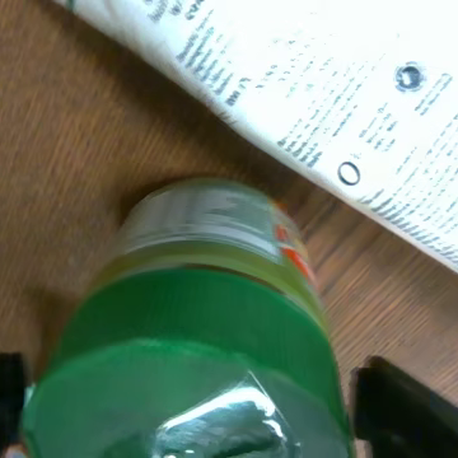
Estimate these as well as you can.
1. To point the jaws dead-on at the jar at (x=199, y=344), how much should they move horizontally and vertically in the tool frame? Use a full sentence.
Move 0.3 centimeters right and 2.7 centimeters up to align with the jar at (x=199, y=344).
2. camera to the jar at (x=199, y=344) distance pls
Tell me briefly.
Depth: 6.6 centimeters.
